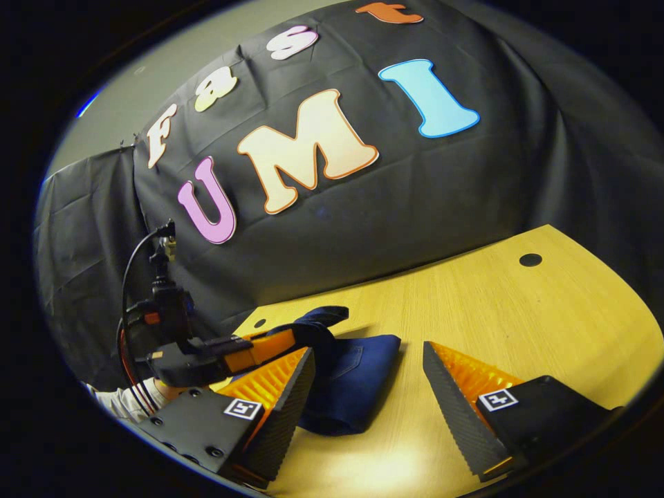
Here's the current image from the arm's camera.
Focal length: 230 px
Looking at the spot at 504,263 and the spot at 315,153, the one further back is the spot at 315,153.
The spot at 410,178 appears at a camera distance of 19 inches.
The spot at 315,153 lies at a distance from the spot at 446,192 of about 14 inches.
The distance between the lens and the spot at 280,284 is 30 inches.
